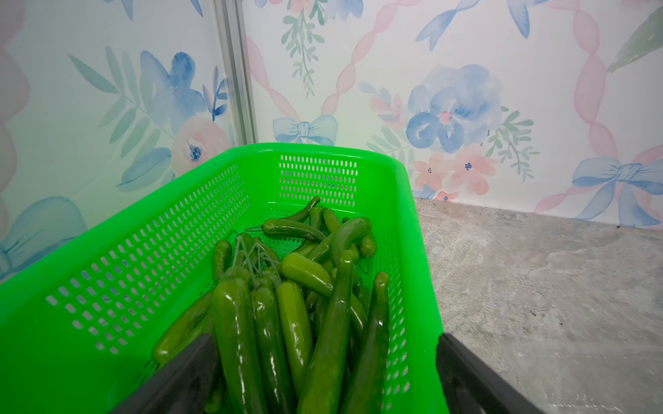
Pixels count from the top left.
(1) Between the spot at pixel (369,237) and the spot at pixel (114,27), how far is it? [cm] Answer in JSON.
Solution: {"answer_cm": 37}
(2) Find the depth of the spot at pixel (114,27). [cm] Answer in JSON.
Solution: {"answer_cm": 26}
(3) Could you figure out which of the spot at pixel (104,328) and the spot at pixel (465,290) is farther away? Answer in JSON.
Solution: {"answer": "spot at pixel (465,290)"}
